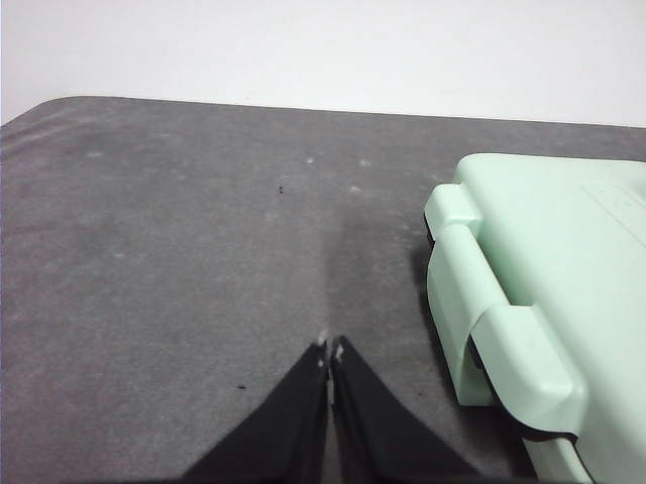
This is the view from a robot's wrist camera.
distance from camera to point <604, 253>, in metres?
0.230 m
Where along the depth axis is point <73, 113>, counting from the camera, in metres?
0.610 m
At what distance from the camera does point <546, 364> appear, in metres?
0.178 m
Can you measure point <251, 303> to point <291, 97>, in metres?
0.450 m
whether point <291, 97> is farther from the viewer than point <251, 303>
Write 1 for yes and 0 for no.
1
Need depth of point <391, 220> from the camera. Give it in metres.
0.423 m
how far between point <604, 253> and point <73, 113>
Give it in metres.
0.635 m
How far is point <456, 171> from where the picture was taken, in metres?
0.331 m
